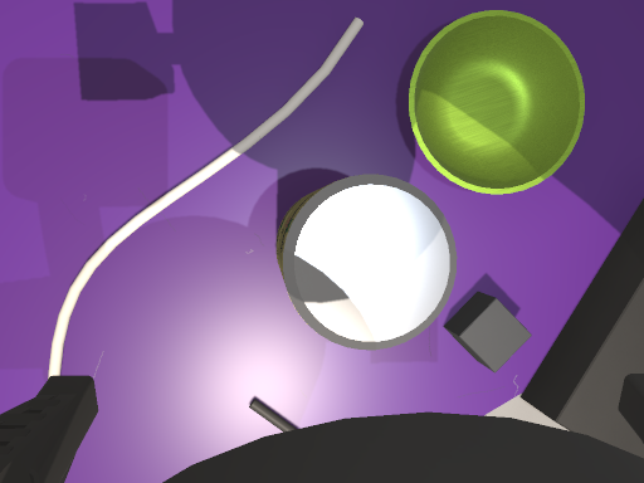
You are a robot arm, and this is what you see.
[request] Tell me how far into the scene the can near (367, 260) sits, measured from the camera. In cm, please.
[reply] 21.8
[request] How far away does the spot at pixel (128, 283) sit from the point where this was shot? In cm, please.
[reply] 33.0
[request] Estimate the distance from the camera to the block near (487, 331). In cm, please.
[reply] 32.1
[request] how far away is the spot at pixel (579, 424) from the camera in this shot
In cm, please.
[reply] 31.3
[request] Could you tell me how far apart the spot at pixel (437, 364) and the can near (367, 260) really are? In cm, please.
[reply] 15.4
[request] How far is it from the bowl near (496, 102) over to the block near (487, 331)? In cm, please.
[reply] 13.0
